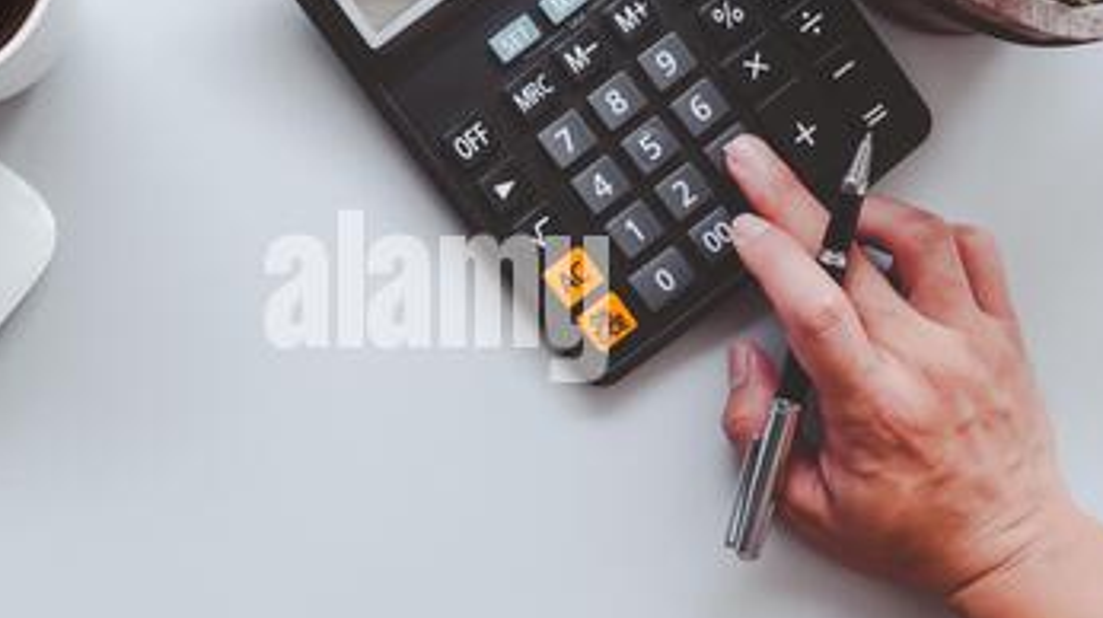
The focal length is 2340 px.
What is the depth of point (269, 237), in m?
0.778
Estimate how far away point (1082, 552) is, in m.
0.785
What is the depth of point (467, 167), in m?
0.761
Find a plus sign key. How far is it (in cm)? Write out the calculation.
Pixel: (808, 135)
Edges: (779, 97), (836, 179)
Size in pixels = sqrt((836 - 779)^2 + (179 - 97)^2) = 100 px
True size ≈ 3.3 cm
Depth = focal length * true size / size in pixels = 2340 * 3.3 / 100 = 77.2 cm
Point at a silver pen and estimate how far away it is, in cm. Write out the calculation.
Pixel: (795, 380)
Edges: (741, 555), (871, 135)
Size in pixels = sqrt((871 - 741)^2 + (555 - 135)^2) = 440 px
True size ≈ 14.4 cm
Depth = focal length * true size / size in pixels = 2340 * 14.4 / 440 = 76.6 cm
